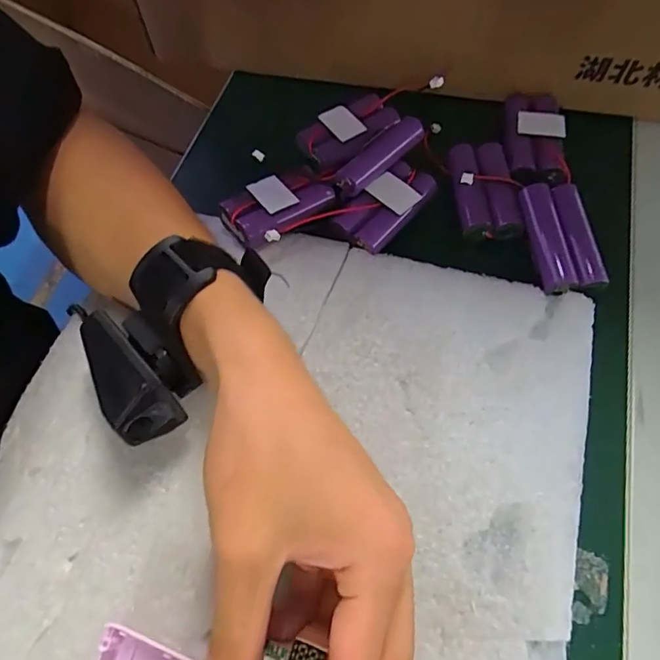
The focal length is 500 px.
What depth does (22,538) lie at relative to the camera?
0.741 ft

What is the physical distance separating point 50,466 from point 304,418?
0.468 ft

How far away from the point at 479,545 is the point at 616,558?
0.063m

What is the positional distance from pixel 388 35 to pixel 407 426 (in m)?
0.296

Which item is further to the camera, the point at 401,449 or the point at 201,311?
the point at 401,449

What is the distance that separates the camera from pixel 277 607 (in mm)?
200

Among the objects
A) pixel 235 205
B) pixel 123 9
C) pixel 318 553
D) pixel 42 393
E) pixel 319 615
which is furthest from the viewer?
pixel 123 9

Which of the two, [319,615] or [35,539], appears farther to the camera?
[35,539]

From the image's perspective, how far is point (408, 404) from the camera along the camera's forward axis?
0.253 metres

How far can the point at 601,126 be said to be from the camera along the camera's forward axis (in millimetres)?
357

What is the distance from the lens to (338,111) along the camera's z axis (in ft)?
1.130

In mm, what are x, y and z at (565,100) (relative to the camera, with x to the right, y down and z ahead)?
(167, -163, 354)

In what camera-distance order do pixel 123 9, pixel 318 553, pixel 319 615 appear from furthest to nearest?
pixel 123 9 → pixel 319 615 → pixel 318 553

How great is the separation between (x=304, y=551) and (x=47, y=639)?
130mm

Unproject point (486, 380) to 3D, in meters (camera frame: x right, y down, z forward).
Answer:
(0.080, 0.026, 0.255)

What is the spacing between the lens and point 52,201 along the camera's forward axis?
25.7 cm

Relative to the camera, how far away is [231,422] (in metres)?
0.175

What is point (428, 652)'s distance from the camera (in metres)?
0.204

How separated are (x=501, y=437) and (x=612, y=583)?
0.077 metres

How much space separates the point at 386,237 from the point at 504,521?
172mm

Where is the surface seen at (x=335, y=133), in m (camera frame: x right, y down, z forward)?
(0.004, -0.133, 0.338)

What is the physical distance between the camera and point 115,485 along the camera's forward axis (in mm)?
238

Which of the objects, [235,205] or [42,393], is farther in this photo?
[235,205]
